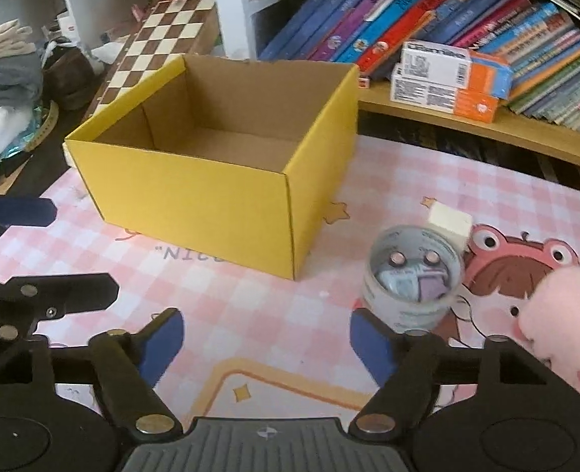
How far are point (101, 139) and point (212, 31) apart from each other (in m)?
0.27

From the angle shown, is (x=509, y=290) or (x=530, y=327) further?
(x=509, y=290)

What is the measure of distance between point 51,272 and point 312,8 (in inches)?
19.20

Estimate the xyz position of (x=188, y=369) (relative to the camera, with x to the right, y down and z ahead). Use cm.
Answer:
(-8.0, 10.7, 27.9)

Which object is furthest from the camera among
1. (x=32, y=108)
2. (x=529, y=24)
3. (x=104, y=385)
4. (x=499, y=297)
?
(x=32, y=108)

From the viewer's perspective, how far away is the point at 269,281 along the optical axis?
33.5cm

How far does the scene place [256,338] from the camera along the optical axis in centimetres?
29.6

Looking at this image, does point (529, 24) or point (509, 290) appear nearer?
point (509, 290)

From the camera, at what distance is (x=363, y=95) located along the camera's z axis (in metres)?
0.49

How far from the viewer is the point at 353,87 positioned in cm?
37.7

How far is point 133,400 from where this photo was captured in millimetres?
60

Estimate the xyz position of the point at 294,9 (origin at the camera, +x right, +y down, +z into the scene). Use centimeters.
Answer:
(1.2, -34.9, 50.7)

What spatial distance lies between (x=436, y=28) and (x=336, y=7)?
14.2 centimetres

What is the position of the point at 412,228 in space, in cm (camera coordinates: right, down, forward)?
(10.5, -0.6, 31.1)

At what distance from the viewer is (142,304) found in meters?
0.32

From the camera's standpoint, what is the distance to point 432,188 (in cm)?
41.0

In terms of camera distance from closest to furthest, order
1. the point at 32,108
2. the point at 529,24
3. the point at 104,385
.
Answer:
the point at 104,385, the point at 529,24, the point at 32,108

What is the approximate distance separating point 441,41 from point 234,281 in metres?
0.41

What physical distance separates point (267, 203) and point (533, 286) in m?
0.27

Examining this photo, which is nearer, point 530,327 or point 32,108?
point 530,327

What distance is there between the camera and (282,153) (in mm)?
467

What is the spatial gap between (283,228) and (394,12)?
0.36 m

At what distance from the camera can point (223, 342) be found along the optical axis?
0.29 meters
